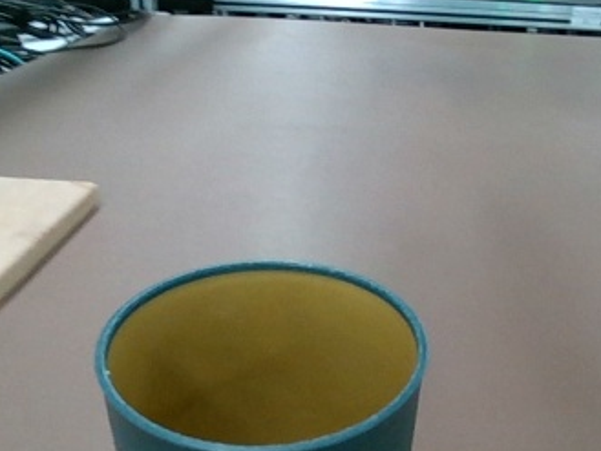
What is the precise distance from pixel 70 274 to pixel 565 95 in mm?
738

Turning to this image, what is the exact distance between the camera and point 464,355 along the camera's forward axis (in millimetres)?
372

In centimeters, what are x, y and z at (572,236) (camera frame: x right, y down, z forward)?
(20.1, 0.9, 52.4)

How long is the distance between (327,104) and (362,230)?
365 mm

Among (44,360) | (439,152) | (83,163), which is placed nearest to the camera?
(44,360)

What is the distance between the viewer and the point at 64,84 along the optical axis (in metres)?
0.909

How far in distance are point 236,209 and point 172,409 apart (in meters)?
0.369

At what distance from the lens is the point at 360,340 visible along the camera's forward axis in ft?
0.617

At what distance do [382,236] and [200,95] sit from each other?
17.14 inches

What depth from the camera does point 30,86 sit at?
0.892 m

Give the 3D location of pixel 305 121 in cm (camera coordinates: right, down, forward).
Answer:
(0.6, -11.1, 78.5)

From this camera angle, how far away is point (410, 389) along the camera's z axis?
154 millimetres

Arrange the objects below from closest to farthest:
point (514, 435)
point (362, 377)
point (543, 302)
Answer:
point (362, 377) → point (514, 435) → point (543, 302)

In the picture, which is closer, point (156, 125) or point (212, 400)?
point (212, 400)

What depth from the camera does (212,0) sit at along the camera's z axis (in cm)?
191.2

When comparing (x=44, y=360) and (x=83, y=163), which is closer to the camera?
(x=44, y=360)

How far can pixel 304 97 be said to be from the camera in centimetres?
89.1

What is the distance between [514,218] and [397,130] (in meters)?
0.241

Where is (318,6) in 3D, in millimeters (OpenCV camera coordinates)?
(45, -536, 1814)

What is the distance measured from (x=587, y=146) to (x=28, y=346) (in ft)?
1.955

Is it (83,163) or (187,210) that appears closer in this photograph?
(187,210)

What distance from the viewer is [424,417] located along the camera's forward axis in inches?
12.69

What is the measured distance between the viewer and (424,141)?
0.736 metres
